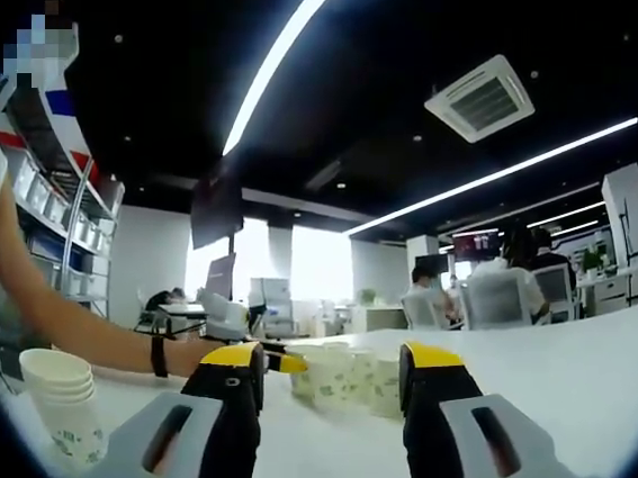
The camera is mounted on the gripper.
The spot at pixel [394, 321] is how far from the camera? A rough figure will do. 388 centimeters
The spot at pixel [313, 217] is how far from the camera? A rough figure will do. 557 centimeters
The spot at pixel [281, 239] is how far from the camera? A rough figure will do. 546 centimeters
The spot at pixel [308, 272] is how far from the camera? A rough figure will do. 551 centimeters
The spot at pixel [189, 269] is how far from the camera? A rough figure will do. 425 centimeters
